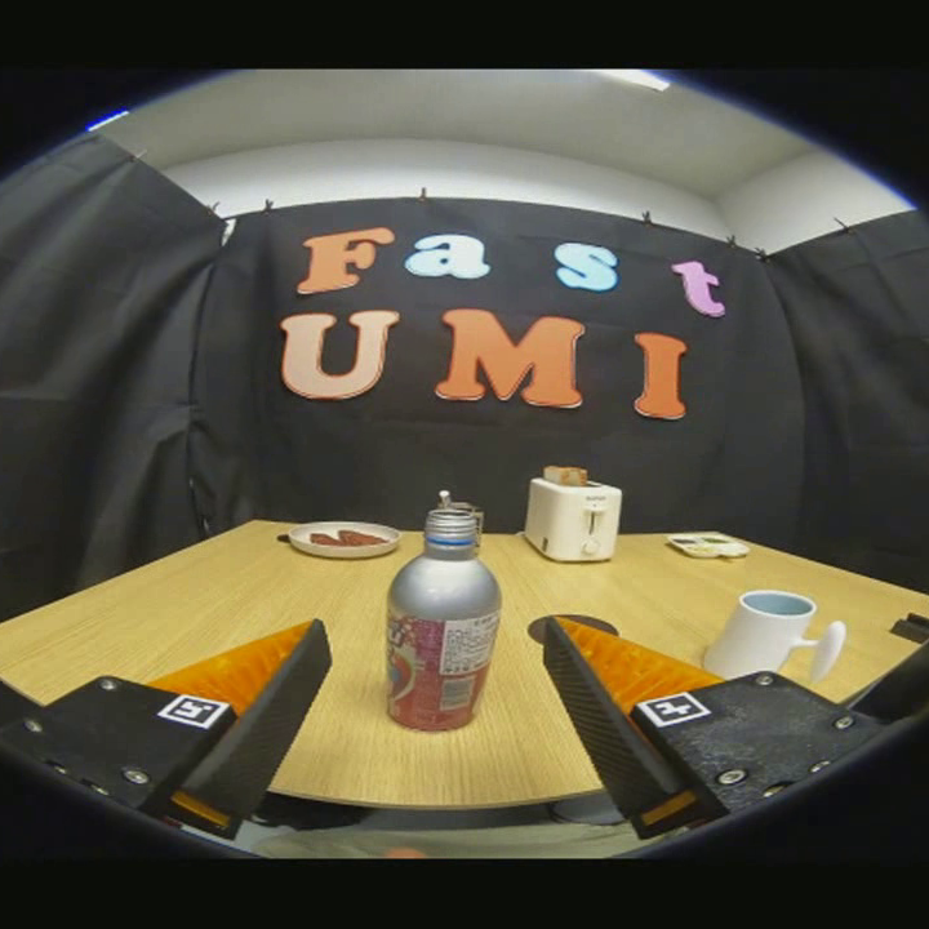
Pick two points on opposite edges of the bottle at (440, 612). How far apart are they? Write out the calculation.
True span: about 6.5 cm
Edges: (387, 610), (500, 615)
Span in the image = sqrt((500 - 387)^2 + (615 - 610)^2) = 113 px
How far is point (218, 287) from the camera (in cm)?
89.5
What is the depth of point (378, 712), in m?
0.256
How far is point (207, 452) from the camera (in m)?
0.910
